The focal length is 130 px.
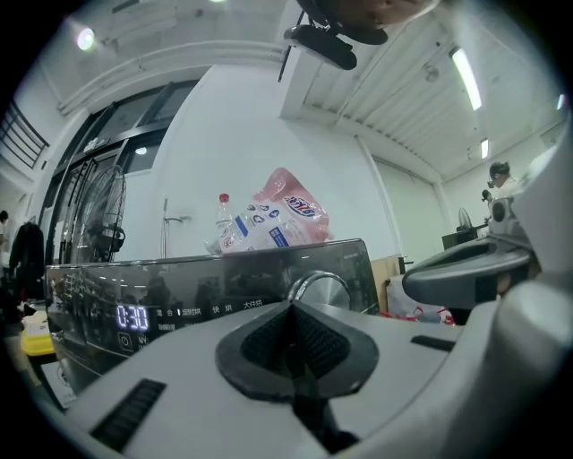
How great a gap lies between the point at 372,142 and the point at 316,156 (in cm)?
126.2

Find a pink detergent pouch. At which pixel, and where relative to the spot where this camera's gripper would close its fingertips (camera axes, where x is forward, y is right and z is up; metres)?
(279,218), offset (0.136, -0.022, 0.076)

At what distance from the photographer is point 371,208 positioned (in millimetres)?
1252

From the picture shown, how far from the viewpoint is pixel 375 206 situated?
1282mm

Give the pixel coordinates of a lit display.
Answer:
(131, 316)

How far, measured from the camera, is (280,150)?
1.096 meters

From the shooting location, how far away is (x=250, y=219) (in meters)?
0.230

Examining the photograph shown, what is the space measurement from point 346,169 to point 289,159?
0.624 metres

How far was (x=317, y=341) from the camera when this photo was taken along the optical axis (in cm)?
7.3

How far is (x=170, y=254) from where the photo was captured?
0.679 m

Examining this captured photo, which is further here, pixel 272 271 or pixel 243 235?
pixel 243 235

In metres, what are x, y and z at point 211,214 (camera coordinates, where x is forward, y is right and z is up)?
(0.814, -0.496, 0.106)

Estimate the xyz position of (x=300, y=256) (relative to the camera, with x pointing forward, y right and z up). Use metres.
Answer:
(0.133, 0.013, -0.026)

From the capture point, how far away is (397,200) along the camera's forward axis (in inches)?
67.31

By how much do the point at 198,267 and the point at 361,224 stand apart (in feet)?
4.248

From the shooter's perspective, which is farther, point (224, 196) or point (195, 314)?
point (224, 196)

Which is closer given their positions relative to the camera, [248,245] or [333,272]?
[333,272]

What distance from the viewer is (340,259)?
0.500 ft

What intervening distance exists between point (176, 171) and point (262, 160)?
68.1cm
